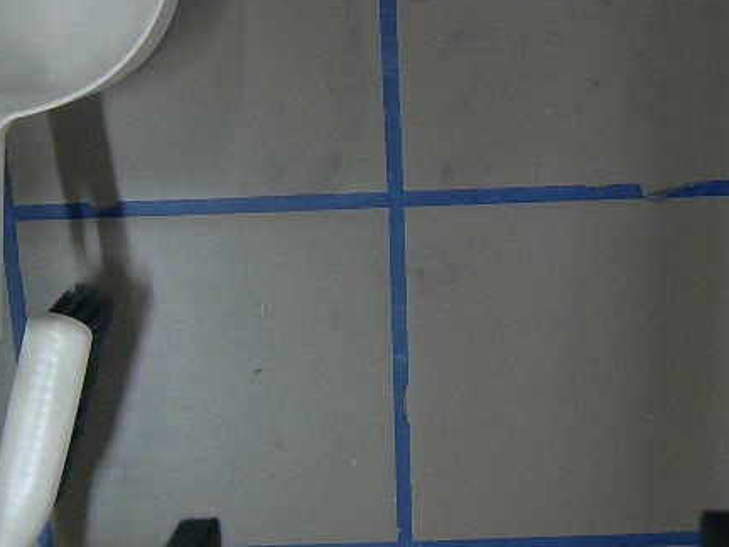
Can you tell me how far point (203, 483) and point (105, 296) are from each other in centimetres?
14.0

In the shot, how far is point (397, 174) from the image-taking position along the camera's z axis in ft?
1.578

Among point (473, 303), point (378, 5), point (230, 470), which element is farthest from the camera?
point (230, 470)

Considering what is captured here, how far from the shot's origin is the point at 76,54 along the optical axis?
18.65 inches

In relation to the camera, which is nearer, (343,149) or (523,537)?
(343,149)

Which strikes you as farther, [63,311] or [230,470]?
[230,470]

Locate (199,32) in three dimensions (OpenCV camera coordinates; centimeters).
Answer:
(-9.8, -14.4, 47.0)

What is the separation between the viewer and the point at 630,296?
0.490m

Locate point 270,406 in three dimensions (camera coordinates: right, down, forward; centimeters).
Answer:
(-6.1, 8.6, 51.7)

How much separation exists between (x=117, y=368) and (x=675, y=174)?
14.73 inches

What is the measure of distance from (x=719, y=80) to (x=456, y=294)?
0.674ft

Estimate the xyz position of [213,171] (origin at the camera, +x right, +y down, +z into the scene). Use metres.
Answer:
(-0.093, -0.063, 0.486)

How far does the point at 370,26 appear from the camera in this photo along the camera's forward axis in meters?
0.463

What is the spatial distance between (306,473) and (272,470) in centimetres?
2.2

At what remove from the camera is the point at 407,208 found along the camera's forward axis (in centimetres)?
48.5

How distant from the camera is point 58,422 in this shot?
46.5 centimetres

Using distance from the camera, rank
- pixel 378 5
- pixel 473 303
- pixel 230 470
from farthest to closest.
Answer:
pixel 230 470 → pixel 473 303 → pixel 378 5

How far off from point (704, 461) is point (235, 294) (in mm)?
327

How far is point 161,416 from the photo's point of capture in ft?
1.712

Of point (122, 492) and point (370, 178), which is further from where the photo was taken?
point (122, 492)

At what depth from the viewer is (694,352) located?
0.497 m

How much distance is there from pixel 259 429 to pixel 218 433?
2.7 cm

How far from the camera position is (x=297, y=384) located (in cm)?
51.3
